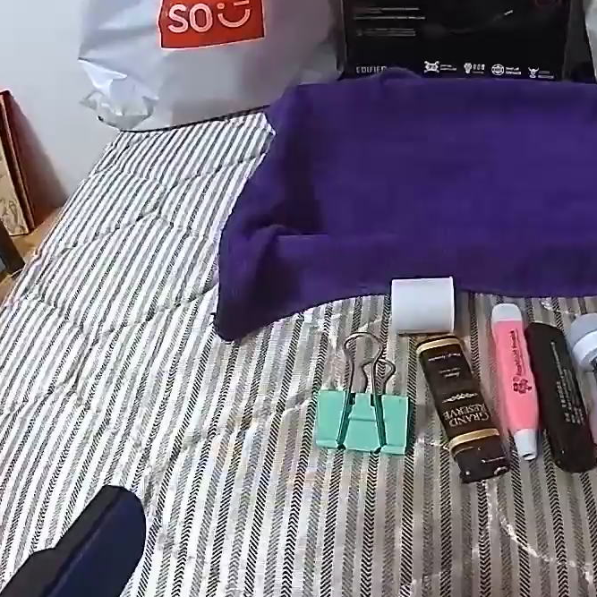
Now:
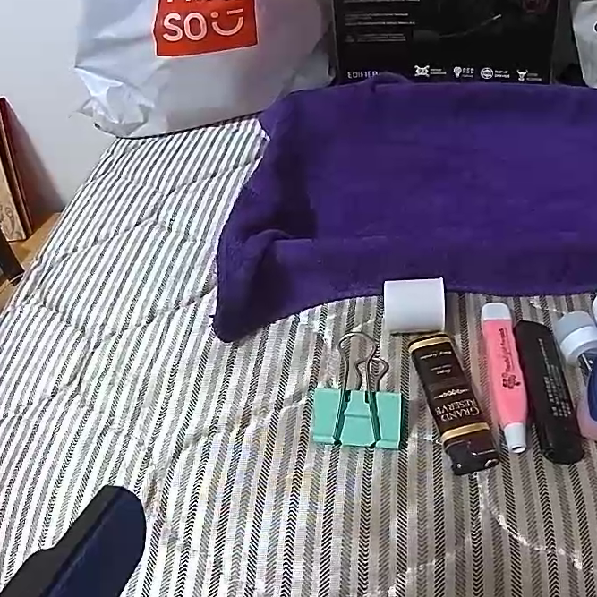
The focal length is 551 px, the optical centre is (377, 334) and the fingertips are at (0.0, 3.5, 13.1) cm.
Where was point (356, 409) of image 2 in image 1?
[361, 413]
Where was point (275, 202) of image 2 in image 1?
[279, 198]
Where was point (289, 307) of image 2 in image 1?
[293, 305]
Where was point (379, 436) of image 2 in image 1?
[384, 441]
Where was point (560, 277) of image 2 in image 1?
[575, 279]
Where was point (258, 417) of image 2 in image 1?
[259, 419]
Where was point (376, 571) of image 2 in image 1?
[379, 582]
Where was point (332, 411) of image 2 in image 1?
[336, 414]
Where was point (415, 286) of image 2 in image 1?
[424, 286]
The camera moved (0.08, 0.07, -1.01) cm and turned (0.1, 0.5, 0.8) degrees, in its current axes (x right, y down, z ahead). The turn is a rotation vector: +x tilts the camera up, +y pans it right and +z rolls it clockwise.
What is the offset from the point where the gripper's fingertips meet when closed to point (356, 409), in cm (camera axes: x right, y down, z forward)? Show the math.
Match in image 1: (361, 413)
Lens distortion: small
Corrected for the turn = (361, 413) rotated by (-0.1, -0.5, -0.8) degrees = (357, 414)
Parallax in y = 414 - 409 = 5 px, too small to triangulate
Estimated depth ≈ 25.2 cm
Right of the camera = (x - centre x) * depth / focal length = (356 - 377) * 25.2 / 551 = -1.0 cm
Down from the camera = (y - centre y) * depth / focal length = (409 - 334) * 25.2 / 551 = 3.4 cm
From the fingertips = (right, down, depth) - fingertips = (-1.0, 3.4, 25.2) - (0.0, 3.5, 13.1) = (-1.0, -0.1, 12.1) cm
Would closing now pinch that exact spot? no
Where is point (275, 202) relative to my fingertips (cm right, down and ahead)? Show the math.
Match in image 1: (279, 198)
Lens distortion: small
Corrected for the turn = (279, 198) rotated by (-0.1, -0.5, -0.8) degrees = (272, 200)
Parallax in x = 272 - 275 = -3 px, too small to triangulate
Estimated depth ≈ 32.4 cm
Right of the camera ≈ -6.2 cm
Down from the camera ≈ -8.0 cm
From the fingertips = (right, down, depth) - fingertips = (-6.2, -8.0, 32.4) - (0.0, 3.5, 13.1) = (-6.2, -11.5, 19.3) cm
Would closing now pinch that exact spot? no
